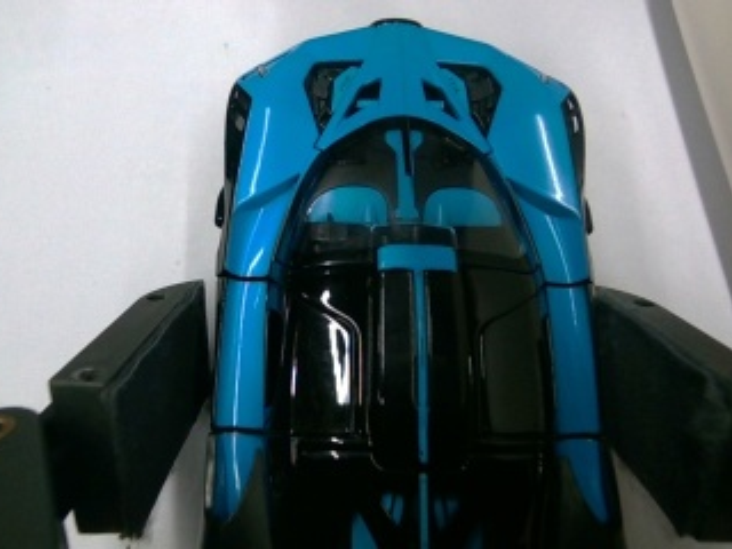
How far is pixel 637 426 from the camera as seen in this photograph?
0.074 meters

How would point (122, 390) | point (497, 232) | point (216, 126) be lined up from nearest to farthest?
1. point (122, 390)
2. point (497, 232)
3. point (216, 126)

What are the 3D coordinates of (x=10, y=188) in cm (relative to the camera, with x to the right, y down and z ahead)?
(-8.3, -2.0, 11.1)

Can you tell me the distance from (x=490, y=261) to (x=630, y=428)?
0.032 metres

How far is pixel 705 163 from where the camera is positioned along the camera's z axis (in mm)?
121

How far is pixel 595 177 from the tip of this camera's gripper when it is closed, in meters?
0.059

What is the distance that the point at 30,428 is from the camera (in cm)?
5.6

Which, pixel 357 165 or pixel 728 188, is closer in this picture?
pixel 357 165

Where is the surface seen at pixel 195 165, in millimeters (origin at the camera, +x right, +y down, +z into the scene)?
(-40, -26, 115)

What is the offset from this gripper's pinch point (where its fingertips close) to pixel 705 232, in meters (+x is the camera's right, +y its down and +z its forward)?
(0.074, -0.016, 0.003)

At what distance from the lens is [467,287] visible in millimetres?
71

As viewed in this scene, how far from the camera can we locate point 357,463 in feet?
0.204

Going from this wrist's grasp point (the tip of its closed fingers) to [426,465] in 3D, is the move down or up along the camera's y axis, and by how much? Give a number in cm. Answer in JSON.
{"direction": "down", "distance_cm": 1.7}

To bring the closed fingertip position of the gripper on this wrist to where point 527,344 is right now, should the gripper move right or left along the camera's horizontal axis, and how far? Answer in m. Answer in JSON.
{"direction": "right", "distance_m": 0.019}

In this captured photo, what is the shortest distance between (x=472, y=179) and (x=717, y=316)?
0.065 meters

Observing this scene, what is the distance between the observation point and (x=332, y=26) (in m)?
0.128

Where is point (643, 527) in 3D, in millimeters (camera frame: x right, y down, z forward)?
(46, 42, 84)

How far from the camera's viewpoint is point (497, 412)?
6.6 cm

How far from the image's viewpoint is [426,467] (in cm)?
6.2

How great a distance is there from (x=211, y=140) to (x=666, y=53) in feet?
0.382

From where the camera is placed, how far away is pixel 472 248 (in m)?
0.073

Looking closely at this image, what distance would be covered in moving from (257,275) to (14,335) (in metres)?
0.066

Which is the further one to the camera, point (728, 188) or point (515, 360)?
point (728, 188)

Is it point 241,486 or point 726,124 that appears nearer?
point 241,486

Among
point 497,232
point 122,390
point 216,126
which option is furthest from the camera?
point 216,126

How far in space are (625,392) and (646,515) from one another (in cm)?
2.5
